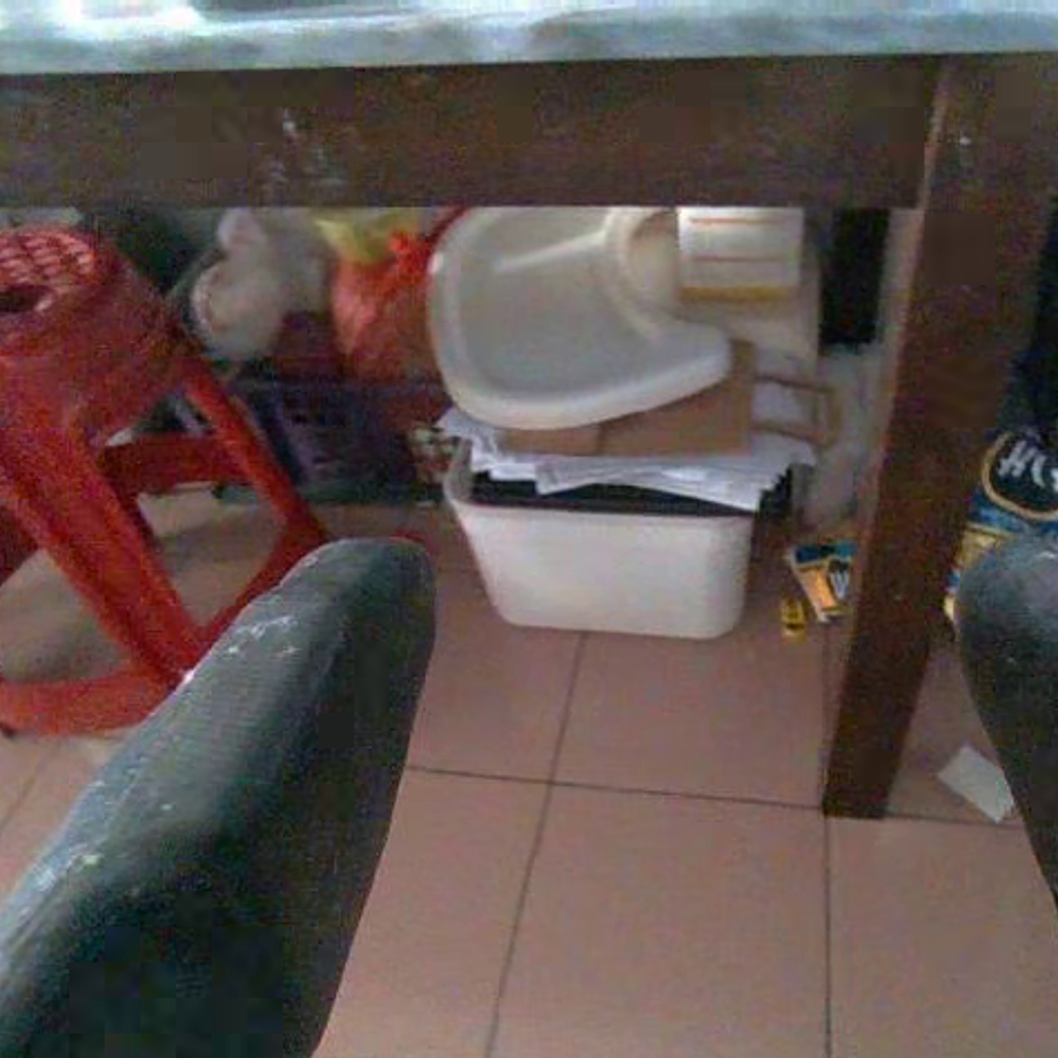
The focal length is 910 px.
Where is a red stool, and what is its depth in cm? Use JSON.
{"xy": [52, 346], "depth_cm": 72.9}
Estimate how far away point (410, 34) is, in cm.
38.4
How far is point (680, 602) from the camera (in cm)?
98.0
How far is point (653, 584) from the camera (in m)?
0.962
